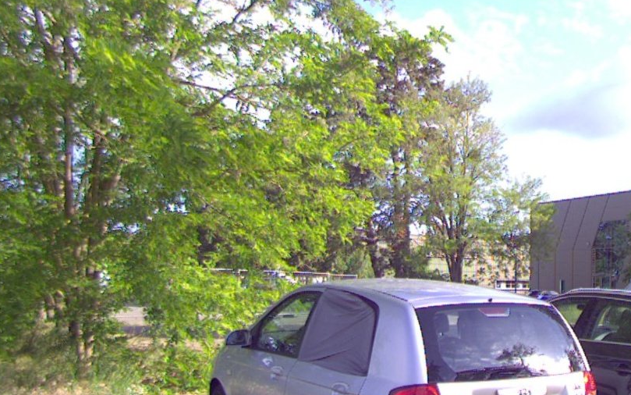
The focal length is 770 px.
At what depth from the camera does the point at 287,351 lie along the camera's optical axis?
5.14m

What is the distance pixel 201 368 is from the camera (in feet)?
27.6

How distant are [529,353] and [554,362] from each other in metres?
0.25

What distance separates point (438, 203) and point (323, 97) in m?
37.1

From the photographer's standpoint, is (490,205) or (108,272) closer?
(108,272)

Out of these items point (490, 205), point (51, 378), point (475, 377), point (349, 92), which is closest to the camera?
point (475, 377)

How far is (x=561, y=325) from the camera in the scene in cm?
457

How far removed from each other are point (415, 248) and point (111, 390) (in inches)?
1541

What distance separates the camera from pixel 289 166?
10.7 metres

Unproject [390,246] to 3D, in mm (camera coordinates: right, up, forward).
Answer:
(5068, -3083, 50899)

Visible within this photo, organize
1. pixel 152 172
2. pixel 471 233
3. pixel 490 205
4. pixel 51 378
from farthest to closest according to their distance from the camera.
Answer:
pixel 490 205 > pixel 471 233 > pixel 51 378 > pixel 152 172

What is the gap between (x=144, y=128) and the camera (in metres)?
6.73

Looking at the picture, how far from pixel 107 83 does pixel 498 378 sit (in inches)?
157

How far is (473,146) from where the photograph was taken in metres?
46.5

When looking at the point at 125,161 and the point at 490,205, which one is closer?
the point at 125,161

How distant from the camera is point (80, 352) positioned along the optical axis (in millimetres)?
9692

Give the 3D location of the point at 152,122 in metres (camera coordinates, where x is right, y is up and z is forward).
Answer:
(-1.25, 0.55, 6.52)

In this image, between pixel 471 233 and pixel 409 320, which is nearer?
pixel 409 320

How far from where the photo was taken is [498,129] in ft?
155

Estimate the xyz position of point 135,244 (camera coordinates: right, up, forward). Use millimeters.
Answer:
(-1521, -409, 7022)

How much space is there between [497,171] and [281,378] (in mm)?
44652

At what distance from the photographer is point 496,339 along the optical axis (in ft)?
17.5

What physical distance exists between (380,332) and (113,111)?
3199 millimetres
